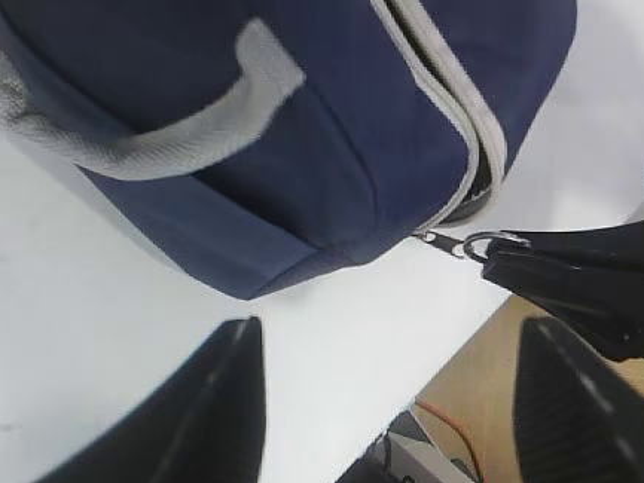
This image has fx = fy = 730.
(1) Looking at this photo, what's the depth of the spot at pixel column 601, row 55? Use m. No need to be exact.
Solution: 0.51 meters
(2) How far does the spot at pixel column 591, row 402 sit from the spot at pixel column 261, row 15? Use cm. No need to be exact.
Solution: 13 centimeters
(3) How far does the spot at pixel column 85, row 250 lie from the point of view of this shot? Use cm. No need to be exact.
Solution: 39 centimeters
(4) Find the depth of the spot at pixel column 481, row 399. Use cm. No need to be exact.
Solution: 130 centimeters
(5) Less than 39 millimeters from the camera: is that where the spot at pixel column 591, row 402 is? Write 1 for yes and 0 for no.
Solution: 0
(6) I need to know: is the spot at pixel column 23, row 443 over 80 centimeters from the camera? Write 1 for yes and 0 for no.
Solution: 0
